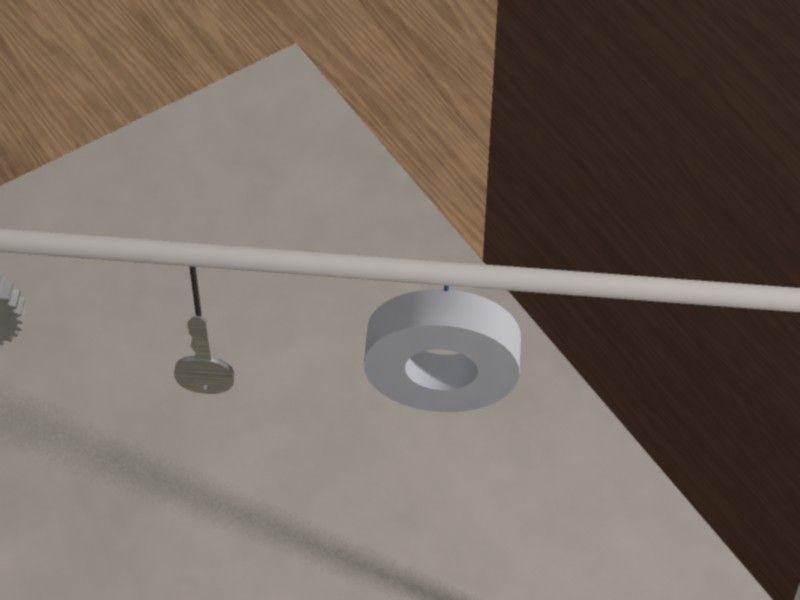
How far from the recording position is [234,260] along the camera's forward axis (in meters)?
0.91

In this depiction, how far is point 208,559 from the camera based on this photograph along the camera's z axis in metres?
1.31

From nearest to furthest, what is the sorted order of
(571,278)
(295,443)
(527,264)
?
(571,278), (295,443), (527,264)

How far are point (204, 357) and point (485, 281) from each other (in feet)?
0.49

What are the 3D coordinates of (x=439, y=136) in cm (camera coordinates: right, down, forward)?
(5.1, -21.0, 273.0)

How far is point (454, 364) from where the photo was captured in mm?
953

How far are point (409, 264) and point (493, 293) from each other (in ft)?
1.75

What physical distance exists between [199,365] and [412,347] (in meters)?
0.11

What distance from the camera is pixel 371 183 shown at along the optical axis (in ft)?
4.88

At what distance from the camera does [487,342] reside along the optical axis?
91.3 cm

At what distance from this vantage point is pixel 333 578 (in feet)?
4.29

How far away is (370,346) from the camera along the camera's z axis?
92.3cm

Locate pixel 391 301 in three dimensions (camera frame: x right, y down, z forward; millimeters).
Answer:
(-4, 1, 924)

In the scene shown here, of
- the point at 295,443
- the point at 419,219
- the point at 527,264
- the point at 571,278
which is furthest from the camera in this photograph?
the point at 527,264

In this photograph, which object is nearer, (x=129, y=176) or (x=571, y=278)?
(x=571, y=278)

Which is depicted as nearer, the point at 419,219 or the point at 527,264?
the point at 419,219

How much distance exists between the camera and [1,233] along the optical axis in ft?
2.99

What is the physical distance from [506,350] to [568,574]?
1.385 feet

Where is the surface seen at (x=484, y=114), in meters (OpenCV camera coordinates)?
(0.109, -0.240, 2.752)

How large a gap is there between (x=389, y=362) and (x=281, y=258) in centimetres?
6.9

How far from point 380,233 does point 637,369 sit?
0.41m

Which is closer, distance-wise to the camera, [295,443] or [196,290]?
[196,290]

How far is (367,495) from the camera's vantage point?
134.1cm
